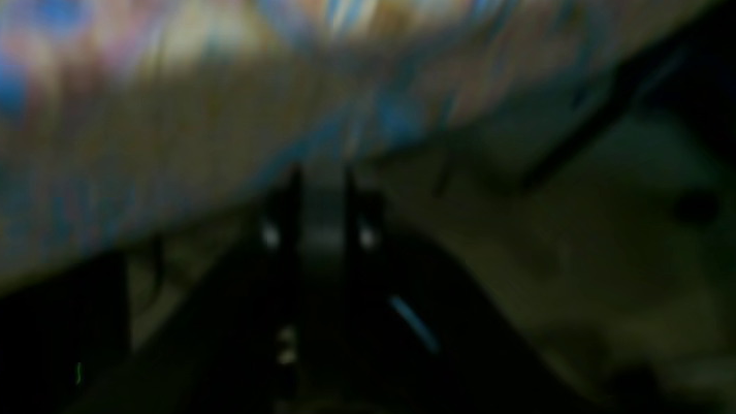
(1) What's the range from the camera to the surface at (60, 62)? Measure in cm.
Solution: 16.4 centimetres
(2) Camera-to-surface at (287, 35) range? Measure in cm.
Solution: 18.9 centimetres
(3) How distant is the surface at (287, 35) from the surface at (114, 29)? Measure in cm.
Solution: 5.4 centimetres
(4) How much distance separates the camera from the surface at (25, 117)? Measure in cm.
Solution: 16.5 centimetres
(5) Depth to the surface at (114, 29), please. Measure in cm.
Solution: 17.4 centimetres
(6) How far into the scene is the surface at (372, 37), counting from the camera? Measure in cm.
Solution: 19.9 centimetres
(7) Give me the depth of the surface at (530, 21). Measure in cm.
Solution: 22.8 centimetres
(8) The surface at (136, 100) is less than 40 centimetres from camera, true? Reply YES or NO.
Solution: YES
